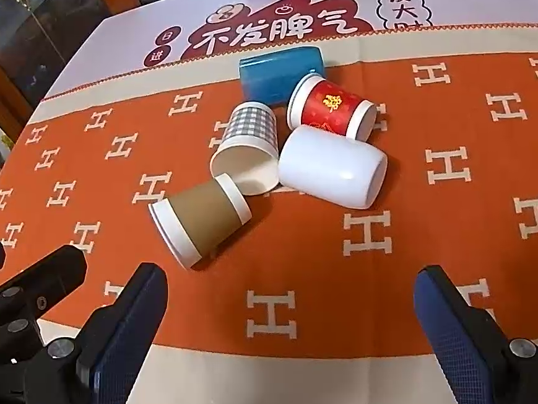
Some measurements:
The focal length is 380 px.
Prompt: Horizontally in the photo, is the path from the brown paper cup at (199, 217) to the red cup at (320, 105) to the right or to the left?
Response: right

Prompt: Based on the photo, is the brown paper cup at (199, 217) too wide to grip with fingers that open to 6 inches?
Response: No.

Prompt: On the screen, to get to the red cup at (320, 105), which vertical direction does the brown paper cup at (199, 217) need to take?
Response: up

